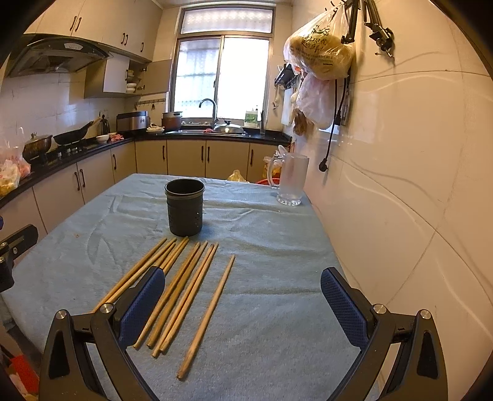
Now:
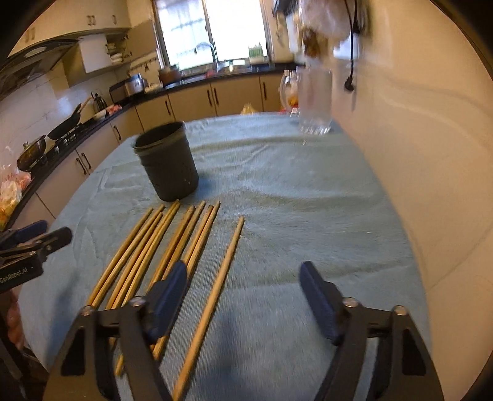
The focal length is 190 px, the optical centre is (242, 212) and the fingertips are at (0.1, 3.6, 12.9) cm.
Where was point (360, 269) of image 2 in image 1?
[309, 290]
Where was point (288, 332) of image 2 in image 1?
[263, 319]
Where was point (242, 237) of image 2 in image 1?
[233, 266]
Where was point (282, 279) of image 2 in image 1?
[259, 291]
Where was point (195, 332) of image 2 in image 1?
[203, 318]
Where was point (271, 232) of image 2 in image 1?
[252, 266]
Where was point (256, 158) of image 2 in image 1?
[243, 218]
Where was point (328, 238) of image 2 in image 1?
[288, 273]
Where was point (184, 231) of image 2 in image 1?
[193, 257]
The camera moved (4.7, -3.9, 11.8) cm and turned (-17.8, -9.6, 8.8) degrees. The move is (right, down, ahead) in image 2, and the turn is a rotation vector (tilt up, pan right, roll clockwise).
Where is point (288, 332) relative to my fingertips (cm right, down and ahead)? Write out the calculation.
In image 1: (263, 319)
Lens distortion: noticeable, but triangulation still works here
Without the rotation = (263, 319) rotated by (17.8, 9.6, -8.8) degrees = (303, 247)
Shift in y = 247 - 332 = -85 px
Pixels from centre = 247 - 212 = 35 px
Depth = (focal length * move down - pixels from centre * move ahead) / shift = (190 * (-3.9) - 35 * 11.8) / (-85) = (-741 - 413) / (-85) = -1154 / (-85) = 13.6 cm
Right of the camera ~ 3.9 cm
Down from the camera ~ 10.2 cm
From the fingertips = (right, down, depth) - fingertips = (3.9, 10.2, 13.6) - (0.1, 3.6, 12.9) = (3.8, 6.6, 0.7) cm
Would the fingertips close on that exact spot? no
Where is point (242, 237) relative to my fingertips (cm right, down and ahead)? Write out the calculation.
In image 1: (233, 266)
Lens distortion: too large to triangulate
Depth by eye ~ 21.4 cm
Right of the camera = (x - centre x) * depth / focal length = (242 - 242) * 21.4 / 190 = 0.0 cm
Down from the camera = (y - centre y) * depth / focal length = (237 - 212) * 21.4 / 190 = 2.8 cm
From the fingertips = (right, down, depth) - fingertips = (0.0, 2.8, 21.4) - (0.1, 3.6, 12.9) = (-0.1, -0.8, 8.5) cm
Would the fingertips close on that exact spot? no
